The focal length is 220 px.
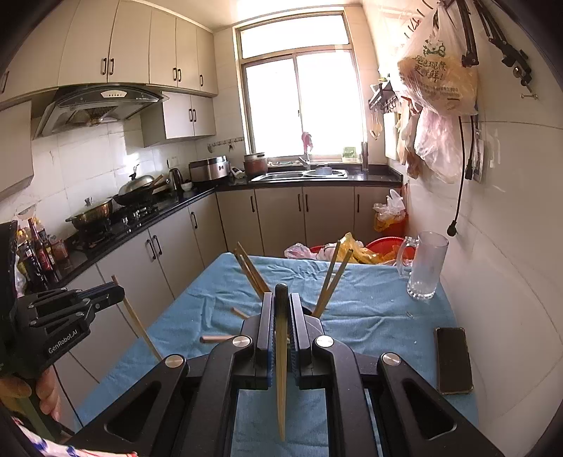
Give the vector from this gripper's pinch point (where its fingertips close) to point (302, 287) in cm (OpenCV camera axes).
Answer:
(6.3, 7.9, 41.4)

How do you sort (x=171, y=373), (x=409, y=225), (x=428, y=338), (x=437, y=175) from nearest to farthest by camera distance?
(x=171, y=373), (x=428, y=338), (x=437, y=175), (x=409, y=225)

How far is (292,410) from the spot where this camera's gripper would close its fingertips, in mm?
261

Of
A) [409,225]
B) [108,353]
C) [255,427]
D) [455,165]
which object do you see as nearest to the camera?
[255,427]

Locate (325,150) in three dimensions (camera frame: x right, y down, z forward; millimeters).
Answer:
(454, -880, 1904)

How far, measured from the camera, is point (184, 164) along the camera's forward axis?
200.0 centimetres

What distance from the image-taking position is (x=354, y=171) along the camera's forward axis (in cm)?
164.7

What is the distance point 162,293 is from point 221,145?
5.277ft

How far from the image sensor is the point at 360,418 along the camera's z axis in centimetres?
4.1

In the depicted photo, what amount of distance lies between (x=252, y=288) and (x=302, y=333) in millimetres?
485

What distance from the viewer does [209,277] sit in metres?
0.618

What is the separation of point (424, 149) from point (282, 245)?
134.0 cm

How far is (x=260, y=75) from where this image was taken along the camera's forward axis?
171.2 cm

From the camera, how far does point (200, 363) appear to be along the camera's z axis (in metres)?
0.070

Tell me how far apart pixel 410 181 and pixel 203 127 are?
183.4cm

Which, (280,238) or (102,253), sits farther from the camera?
(280,238)

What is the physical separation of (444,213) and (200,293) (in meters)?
0.880

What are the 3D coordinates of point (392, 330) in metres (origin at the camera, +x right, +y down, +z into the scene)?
(0.236, 0.182, 0.373)

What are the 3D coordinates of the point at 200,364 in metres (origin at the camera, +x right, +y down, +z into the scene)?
(-0.030, 0.047, 0.069)

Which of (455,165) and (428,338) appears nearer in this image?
(428,338)

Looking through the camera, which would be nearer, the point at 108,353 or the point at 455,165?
the point at 455,165

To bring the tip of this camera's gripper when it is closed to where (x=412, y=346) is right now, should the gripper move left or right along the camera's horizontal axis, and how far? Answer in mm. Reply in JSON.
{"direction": "right", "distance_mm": 262}

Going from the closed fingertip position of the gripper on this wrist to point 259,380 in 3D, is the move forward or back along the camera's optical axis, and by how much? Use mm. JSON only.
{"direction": "back", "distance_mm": 64}

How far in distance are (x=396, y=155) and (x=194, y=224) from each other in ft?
5.009

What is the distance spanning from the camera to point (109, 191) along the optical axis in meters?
1.206

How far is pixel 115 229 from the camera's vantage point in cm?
102.5

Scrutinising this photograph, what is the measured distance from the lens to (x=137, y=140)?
138.4cm
